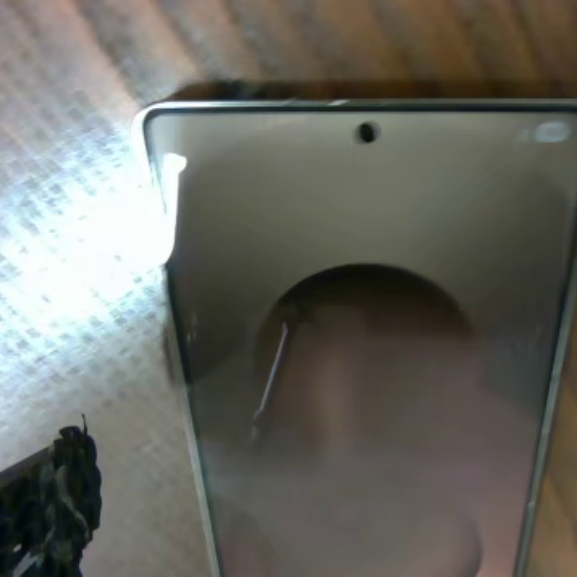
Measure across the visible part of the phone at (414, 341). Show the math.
Actual size ≈ 8.4 cm
Edges: (176, 341), (566, 341)
Size in the image = 566 − 176 = 390 px
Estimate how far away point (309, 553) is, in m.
0.140
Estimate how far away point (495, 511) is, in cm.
13.5
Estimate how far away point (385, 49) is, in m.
0.090
